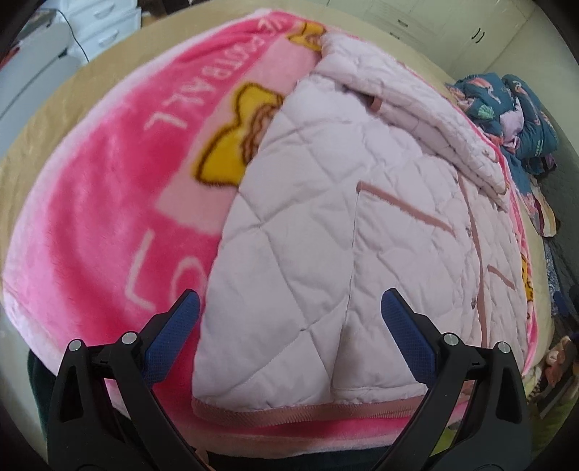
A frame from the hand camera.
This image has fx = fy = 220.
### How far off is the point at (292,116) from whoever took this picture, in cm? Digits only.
20.2

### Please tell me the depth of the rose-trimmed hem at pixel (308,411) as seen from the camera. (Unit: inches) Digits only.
4.2

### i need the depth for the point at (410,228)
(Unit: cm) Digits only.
17.8

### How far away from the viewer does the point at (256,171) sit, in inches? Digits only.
6.7

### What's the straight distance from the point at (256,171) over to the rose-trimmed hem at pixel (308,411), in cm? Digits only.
17.7

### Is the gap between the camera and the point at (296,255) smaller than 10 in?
Yes

